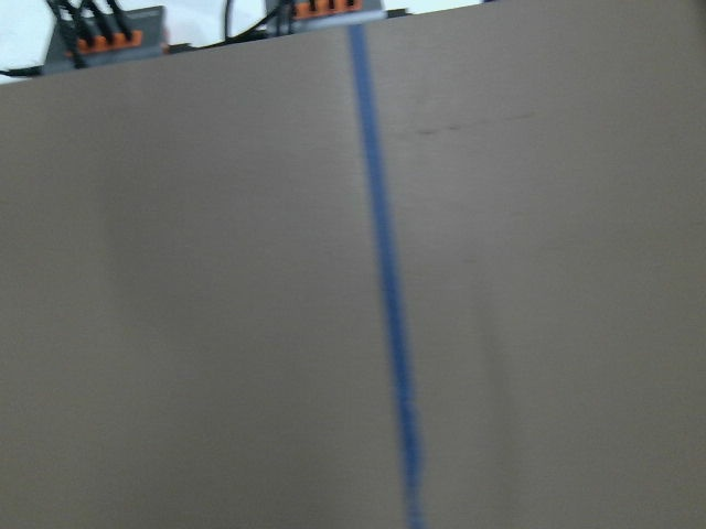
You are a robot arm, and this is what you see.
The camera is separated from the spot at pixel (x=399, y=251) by 30 centimetres.
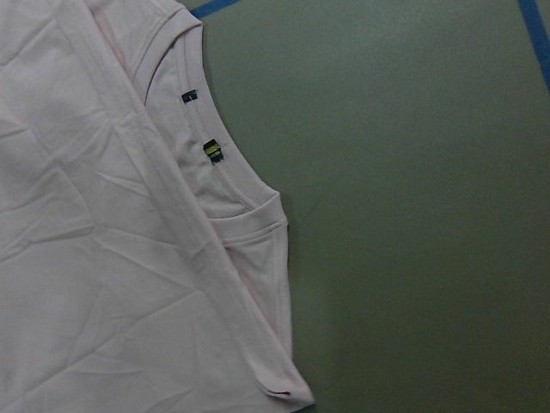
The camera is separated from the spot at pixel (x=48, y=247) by 35 centimetres.
